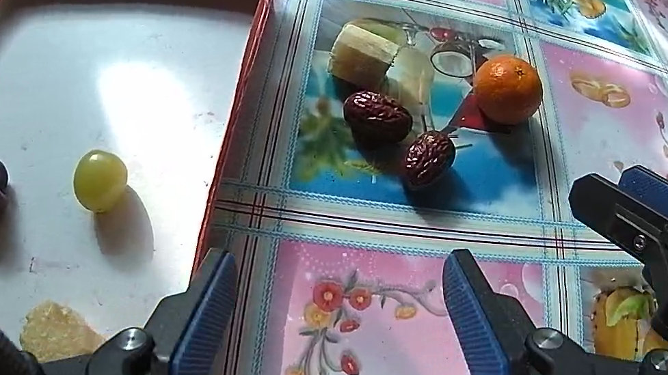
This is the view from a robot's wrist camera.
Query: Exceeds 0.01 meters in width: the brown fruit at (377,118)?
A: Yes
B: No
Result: A
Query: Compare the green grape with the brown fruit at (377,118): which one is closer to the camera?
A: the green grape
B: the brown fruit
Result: A
